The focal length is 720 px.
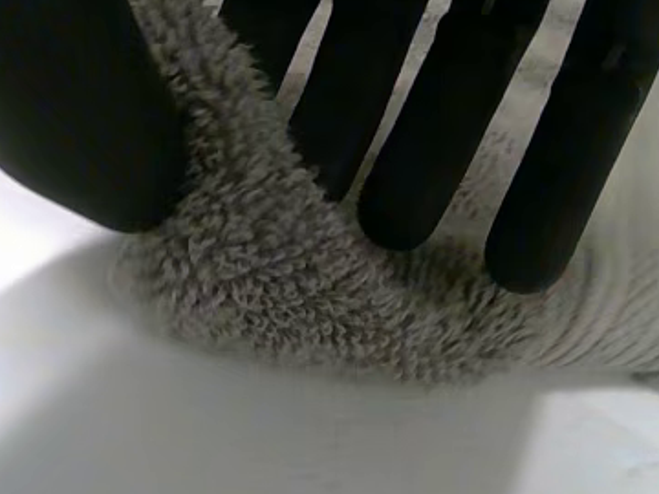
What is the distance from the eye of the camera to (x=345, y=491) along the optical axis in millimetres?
113

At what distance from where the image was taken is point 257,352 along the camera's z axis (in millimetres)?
124

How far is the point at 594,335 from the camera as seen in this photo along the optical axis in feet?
0.491

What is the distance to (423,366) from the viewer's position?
0.134 meters

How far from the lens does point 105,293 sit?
125 millimetres

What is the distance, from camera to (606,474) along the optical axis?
130 millimetres

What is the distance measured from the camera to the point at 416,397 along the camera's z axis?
12.9 cm
